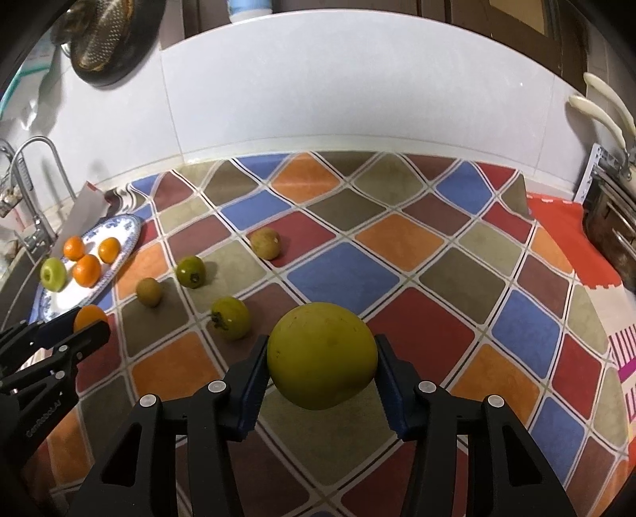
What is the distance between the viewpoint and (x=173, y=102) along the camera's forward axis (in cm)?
24.3

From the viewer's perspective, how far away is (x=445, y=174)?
0.894 ft

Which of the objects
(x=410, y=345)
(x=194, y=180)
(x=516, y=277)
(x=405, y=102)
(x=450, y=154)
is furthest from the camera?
(x=194, y=180)

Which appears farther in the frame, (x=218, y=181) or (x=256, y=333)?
(x=218, y=181)

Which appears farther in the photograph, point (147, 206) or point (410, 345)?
point (147, 206)

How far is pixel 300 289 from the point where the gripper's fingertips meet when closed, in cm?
6.8

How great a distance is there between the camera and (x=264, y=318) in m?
0.17

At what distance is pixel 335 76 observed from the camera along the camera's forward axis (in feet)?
0.75

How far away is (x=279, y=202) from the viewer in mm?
283

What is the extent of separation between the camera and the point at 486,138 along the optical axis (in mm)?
255

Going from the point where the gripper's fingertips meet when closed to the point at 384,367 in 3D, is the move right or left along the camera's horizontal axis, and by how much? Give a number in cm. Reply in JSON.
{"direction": "right", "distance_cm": 2.4}

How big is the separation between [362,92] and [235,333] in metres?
0.30

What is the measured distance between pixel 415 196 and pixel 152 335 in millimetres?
320

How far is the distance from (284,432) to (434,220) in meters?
0.25

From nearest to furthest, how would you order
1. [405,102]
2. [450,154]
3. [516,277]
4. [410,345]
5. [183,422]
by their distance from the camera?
[183,422]
[410,345]
[516,277]
[405,102]
[450,154]

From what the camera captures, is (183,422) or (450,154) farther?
(450,154)

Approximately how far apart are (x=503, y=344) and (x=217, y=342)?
21.3 cm

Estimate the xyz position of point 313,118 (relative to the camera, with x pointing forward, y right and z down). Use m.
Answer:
(0.274, -0.011, -0.203)

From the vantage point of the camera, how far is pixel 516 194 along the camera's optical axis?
0.852 ft

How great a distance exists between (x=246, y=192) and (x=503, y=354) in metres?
0.33

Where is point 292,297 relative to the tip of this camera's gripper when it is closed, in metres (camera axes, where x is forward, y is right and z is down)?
(0.056, -0.023, -0.019)

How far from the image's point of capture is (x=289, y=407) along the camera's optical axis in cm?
12.9

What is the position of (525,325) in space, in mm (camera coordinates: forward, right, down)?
(150, 171, 43)

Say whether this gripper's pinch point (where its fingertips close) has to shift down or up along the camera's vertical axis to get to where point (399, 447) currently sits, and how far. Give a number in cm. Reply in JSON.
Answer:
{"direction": "down", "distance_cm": 6.1}

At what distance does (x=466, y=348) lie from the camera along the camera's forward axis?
0.15m

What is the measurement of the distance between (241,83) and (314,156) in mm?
146

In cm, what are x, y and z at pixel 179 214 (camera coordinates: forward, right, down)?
(28.6, -19.3, -8.1)
